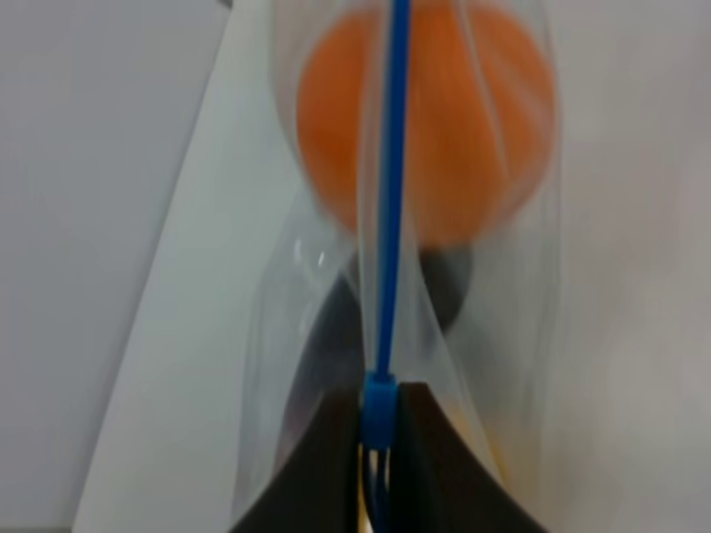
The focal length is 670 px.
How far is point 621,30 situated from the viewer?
0.261 metres

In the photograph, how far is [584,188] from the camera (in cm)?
25.3

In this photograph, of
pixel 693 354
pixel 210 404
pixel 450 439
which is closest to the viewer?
pixel 450 439

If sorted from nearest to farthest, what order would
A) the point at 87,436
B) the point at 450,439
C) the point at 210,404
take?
the point at 450,439 < the point at 210,404 < the point at 87,436

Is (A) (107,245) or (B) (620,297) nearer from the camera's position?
(B) (620,297)

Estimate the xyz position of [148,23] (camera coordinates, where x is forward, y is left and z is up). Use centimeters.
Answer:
(48.0, 15.1, 17.4)

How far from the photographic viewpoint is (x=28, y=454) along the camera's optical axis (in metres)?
0.463

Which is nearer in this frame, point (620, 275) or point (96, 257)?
point (620, 275)

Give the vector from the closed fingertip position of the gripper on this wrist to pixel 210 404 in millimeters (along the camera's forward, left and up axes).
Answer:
(276, 93, -49)

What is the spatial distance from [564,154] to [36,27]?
1.126 ft

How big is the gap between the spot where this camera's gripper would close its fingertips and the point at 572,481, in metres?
0.126

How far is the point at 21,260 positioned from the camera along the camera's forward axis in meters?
0.441

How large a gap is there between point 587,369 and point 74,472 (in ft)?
1.303

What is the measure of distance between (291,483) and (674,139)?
0.199m

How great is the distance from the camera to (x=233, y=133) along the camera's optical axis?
47.2 cm

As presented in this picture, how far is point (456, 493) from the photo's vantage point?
86 mm

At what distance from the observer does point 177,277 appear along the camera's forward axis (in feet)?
1.586

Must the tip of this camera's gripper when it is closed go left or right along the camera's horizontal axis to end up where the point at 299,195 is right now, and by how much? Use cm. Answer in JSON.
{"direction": "left", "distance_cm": 3.9}

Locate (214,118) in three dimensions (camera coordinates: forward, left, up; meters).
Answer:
(0.503, 0.109, 0.113)

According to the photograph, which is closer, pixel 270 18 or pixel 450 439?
pixel 450 439

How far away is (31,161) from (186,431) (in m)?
0.199

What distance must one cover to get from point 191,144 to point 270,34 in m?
0.109

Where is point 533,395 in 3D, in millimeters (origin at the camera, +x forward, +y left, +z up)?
(243, -62, -45)

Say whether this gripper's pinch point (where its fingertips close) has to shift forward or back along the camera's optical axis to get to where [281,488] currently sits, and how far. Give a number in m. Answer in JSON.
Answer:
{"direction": "back", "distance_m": 0.036}

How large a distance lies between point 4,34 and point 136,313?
0.205 metres

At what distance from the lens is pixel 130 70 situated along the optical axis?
0.475 metres

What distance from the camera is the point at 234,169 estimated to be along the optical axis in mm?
458
